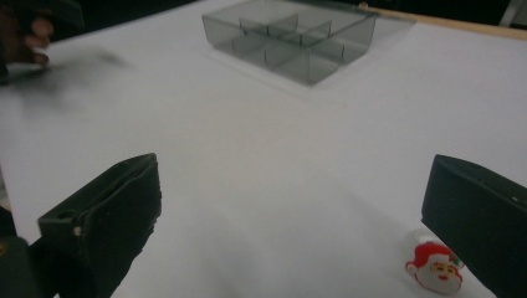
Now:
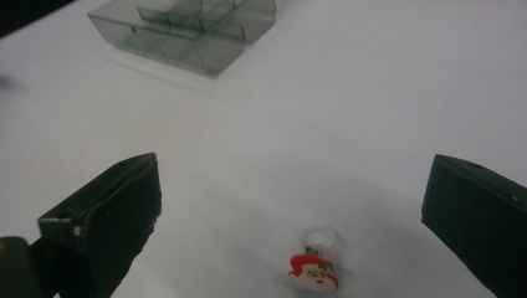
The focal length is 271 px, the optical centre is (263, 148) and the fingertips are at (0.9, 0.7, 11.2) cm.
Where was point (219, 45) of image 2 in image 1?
[318, 60]
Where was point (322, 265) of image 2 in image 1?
[454, 258]
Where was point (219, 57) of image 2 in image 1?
[317, 70]
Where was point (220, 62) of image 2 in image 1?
[317, 75]
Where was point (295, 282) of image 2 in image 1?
[410, 275]
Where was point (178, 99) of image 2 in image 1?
[275, 99]
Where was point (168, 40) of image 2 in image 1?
[276, 44]
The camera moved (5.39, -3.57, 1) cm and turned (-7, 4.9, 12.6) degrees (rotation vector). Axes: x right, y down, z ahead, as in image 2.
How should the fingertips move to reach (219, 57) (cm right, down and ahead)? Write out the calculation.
Match in image 1: (317, 70)
Lens distortion: small
With the camera's turn undone = (317, 70) rotated by (7, -4.9, -12.6) degrees = (273, 26)
Disparity in x = 273 - 219 = 54 px
Pixels from centre = 273 - 263 = 10 px
Depth = (focal length × move right - pixels from centre × move ahead) / disparity = (271 × 5.39 - 10 × 1) / 54 = (1460.69 - 10) / 54 = 1450.69 / 54 = 26.9 cm
Right of the camera = (x - centre x) × depth / focal length = (219 - 263) × 26.9 / 271 = -4.4 cm
Down from the camera = (y - centre y) × depth / focal length = (57 - 148) × 26.9 / 271 = -9.0 cm
From the fingertips = (right, down, depth) - fingertips = (-4.4, -9.0, 26.9) - (0.9, 0.7, 11.2) = (-5.3, -9.7, 15.7) cm
Is that point where the fingertips would close? no
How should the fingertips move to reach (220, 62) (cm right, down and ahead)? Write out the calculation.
Match in image 1: (317, 75)
Lens distortion: small
With the camera's turn undone = (317, 75) rotated by (7, -4.9, -12.6) degrees = (274, 31)
Disparity in x = 274 - 220 = 54 px
Pixels from centre = 274 - 263 = 11 px
Depth = (focal length × move right - pixels from centre × move ahead) / disparity = (271 × 5.39 - 11 × 1) / 54 = (1460.69 - 11) / 54 = 1449.69 / 54 = 26.8 cm
Right of the camera = (x - centre x) × depth / focal length = (220 - 263) × 26.8 / 271 = -4.3 cm
Down from the camera = (y - centre y) × depth / focal length = (62 - 148) × 26.8 / 271 = -8.5 cm
From the fingertips = (right, down, depth) - fingertips = (-4.3, -8.5, 26.8) - (0.9, 0.7, 11.2) = (-5.2, -9.2, 15.6) cm
Is that point where the fingertips would close? no
